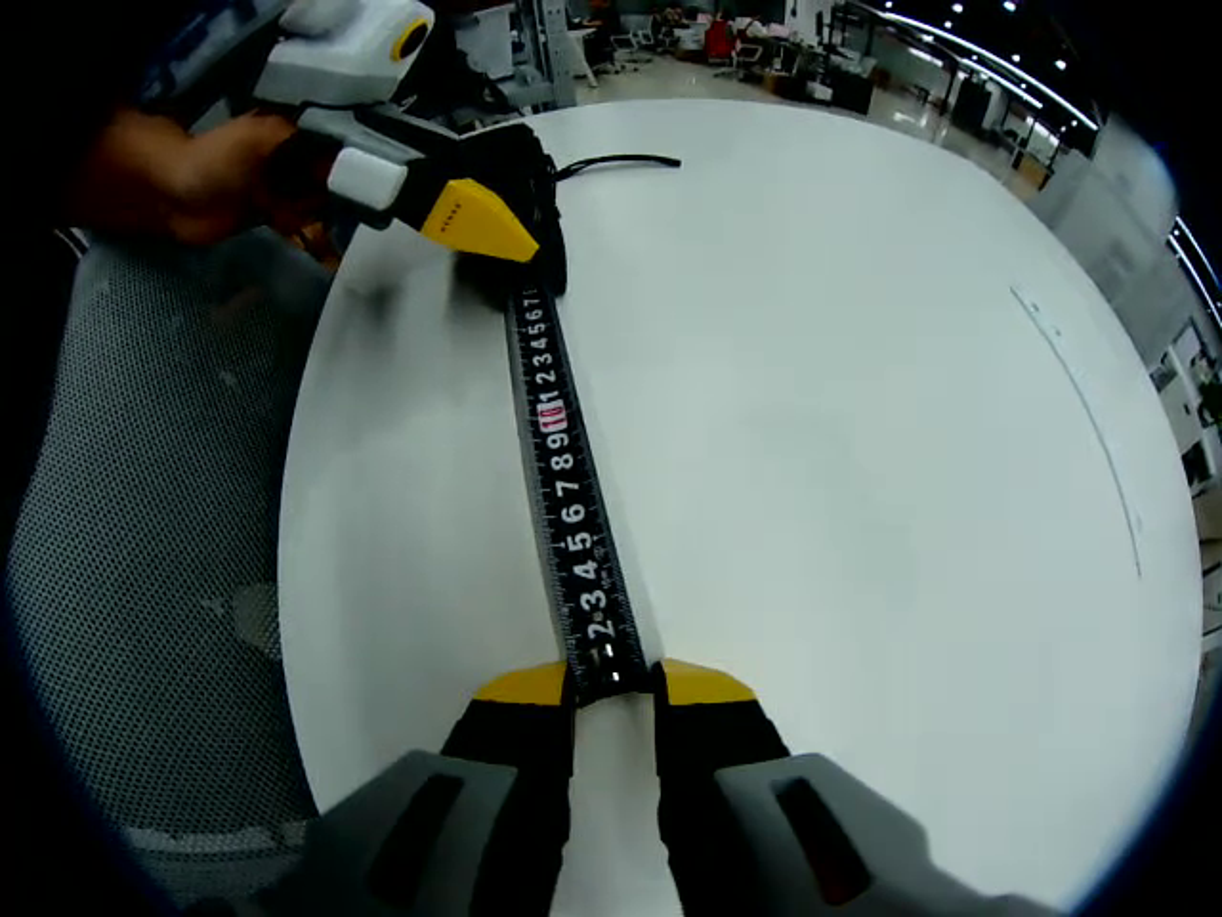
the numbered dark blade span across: 2.4 centimeters.
